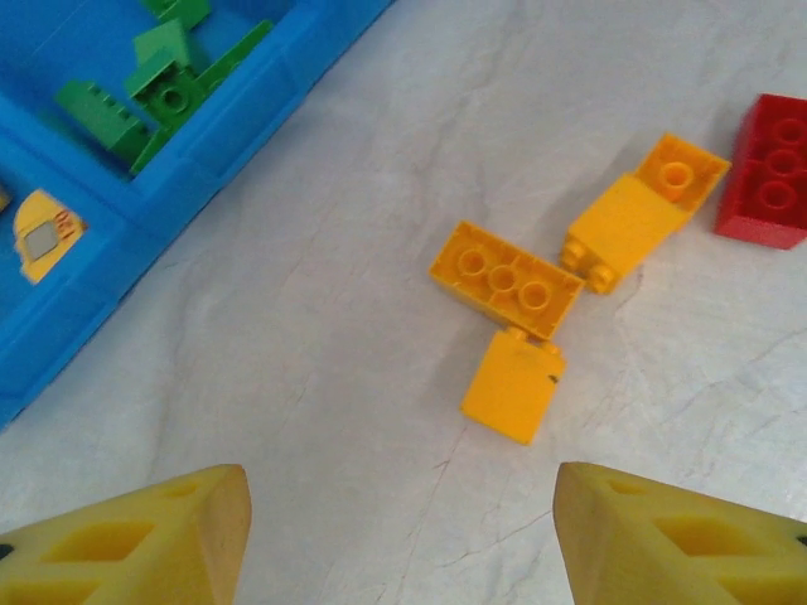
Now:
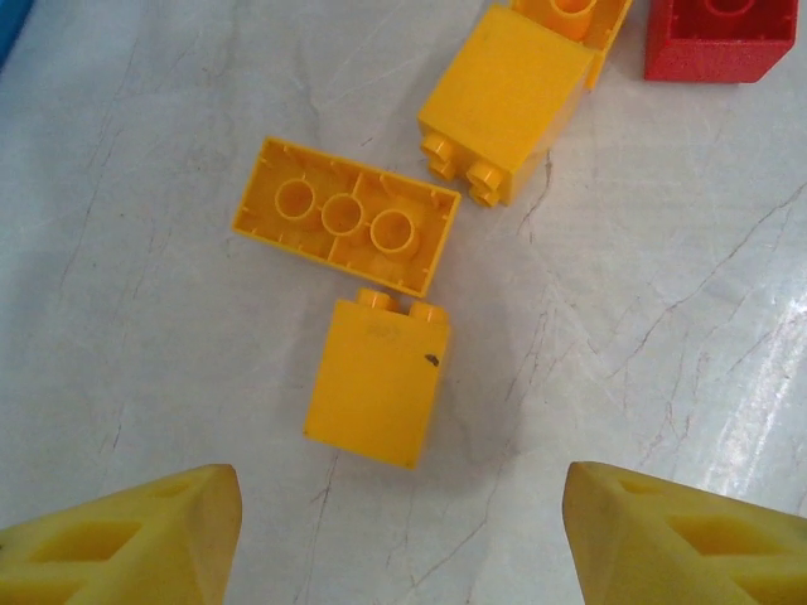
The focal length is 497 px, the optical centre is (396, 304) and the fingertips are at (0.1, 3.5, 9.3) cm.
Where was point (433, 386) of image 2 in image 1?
[550, 396]
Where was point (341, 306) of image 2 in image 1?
[497, 334]
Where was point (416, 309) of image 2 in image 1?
[546, 346]
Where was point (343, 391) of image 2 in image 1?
[491, 387]
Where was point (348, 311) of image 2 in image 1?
[502, 338]
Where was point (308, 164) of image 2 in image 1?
[484, 242]
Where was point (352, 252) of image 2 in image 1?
[503, 303]
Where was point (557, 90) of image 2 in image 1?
[658, 232]
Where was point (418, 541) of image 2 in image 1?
[506, 510]
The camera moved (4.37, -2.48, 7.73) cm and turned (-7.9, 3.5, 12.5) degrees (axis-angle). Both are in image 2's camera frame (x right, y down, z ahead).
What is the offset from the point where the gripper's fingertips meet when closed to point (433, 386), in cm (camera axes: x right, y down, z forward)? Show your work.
Match in image 1: (550, 396)
Lens distortion: small
With the camera's turn undone = (550, 396) rotated by (7.9, -3.5, -12.5) degrees = (524, 295)
Shift in x = 524 - 433 = 91 px
Pixels from centre = 524 - 396 = 128 px
Depth = (focal length * move right - pixels from centre * move ahead) / shift = (497 * 4.37 - 128 * 7.73) / 91 = (2171.89 - 989.44) / 91 = 1182.45 / 91 = 13.0 cm
Right of the camera = (x - centre x) * depth / focal length = (433 - 396) * 13.0 / 497 = 1.0 cm
Down from the camera = (y - centre y) * depth / focal length = (386 - 304) * 13.0 / 497 = 2.1 cm
Offset = (right, down, depth) - fingertips = (1.0, 2.1, 13.0) - (0.1, 3.5, 9.3) = (0.9, -1.4, 3.7) cm
Would closing now pinch that exact spot? no
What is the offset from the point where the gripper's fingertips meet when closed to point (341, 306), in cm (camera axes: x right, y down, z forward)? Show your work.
Match in image 1: (497, 334)
Lens distortion: small
With the camera's turn undone = (497, 334) rotated by (7.9, -3.5, -12.5) degrees = (463, 247)
Shift in x = 463 - 341 = 122 px
Pixels from centre = 463 - 396 = 67 px
Depth = (focal length * move right - pixels from centre * move ahead) / shift = (497 * 4.37 - 67 * 7.73) / 122 = (2171.89 - 517.91) / 122 = 1653.98 / 122 = 13.6 cm
Right of the camera = (x - centre x) * depth / focal length = (341 - 396) * 13.6 / 497 = -1.5 cm
Down from the camera = (y - centre y) * depth / focal length = (306 - 304) * 13.6 / 497 = 0.1 cm
Offset = (right, down, depth) - fingertips = (-1.5, 0.1, 13.6) - (0.1, 3.5, 9.3) = (-1.6, -3.4, 4.3) cm
Would closing now pinch that exact spot? no
